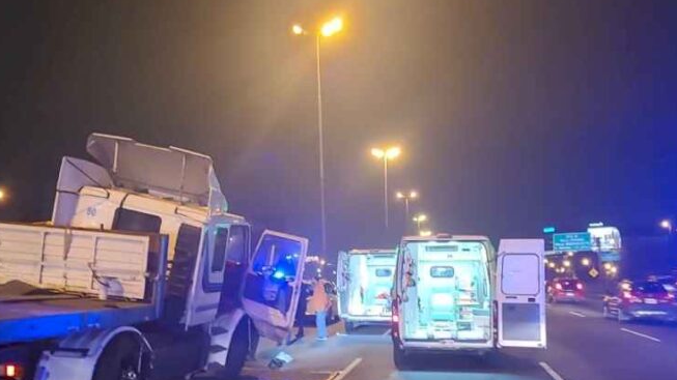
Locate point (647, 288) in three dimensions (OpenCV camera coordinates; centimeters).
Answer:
(1010, 325, 2905)

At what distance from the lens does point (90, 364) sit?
9.20 meters

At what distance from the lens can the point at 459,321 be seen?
1573 centimetres

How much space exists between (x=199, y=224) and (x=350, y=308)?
11.7 metres

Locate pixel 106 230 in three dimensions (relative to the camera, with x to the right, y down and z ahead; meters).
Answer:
(-3.10, 0.54, 11.34)

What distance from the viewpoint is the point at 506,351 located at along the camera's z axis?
19.3 m

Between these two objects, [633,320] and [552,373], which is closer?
[552,373]

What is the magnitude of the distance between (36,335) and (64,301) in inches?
88.7

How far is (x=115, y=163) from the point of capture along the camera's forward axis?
14.1 m

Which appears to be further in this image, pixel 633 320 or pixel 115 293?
pixel 633 320

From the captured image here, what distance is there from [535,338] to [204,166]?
6371 mm

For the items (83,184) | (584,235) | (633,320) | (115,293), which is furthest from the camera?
(584,235)

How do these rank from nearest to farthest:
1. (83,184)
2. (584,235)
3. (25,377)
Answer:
1. (25,377)
2. (83,184)
3. (584,235)

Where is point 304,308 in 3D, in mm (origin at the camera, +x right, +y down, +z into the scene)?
(-824, 2832, 20594)

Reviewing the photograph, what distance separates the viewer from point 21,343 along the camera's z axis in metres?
8.84

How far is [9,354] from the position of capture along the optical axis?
8.82 m

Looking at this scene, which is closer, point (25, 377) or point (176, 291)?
point (25, 377)

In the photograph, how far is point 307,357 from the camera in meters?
17.3

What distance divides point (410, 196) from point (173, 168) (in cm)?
4513

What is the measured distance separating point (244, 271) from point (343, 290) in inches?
370

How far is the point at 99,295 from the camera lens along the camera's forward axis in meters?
11.4

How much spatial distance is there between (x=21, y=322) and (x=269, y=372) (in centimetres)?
750

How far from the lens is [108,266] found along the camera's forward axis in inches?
447
